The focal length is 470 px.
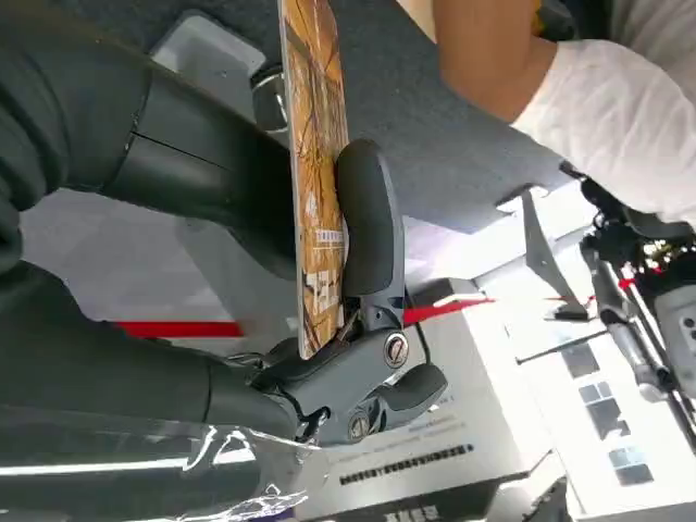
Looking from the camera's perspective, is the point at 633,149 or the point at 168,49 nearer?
the point at 633,149

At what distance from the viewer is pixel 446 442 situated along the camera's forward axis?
5029 millimetres

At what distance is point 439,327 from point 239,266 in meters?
4.556

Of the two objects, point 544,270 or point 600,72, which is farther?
point 544,270

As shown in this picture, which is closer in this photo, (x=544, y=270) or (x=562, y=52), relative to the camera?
(x=562, y=52)

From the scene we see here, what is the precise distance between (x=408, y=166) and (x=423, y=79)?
731 millimetres

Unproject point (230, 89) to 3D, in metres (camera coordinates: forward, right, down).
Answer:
(1.431, -0.359, -0.521)

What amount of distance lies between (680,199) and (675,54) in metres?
0.189

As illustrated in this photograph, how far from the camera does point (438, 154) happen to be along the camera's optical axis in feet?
8.569

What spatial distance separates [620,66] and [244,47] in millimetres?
1144

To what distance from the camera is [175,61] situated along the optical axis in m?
1.336

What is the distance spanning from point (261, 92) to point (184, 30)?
0.375m

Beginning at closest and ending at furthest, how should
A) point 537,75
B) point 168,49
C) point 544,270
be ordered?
point 537,75 < point 168,49 < point 544,270

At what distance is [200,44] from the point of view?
131.8 cm

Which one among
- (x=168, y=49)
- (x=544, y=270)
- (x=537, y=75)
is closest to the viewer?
(x=537, y=75)

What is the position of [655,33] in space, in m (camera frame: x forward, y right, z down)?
(0.610, 0.402, -0.298)

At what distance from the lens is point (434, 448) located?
502.4 cm

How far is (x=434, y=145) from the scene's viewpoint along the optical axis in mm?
2481

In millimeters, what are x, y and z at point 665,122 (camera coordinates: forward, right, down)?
(534, 363, -159)

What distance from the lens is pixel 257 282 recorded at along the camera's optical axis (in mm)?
1100

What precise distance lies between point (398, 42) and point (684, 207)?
1.317 meters

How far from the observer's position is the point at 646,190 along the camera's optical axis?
572 mm

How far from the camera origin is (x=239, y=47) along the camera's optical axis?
1.394 m
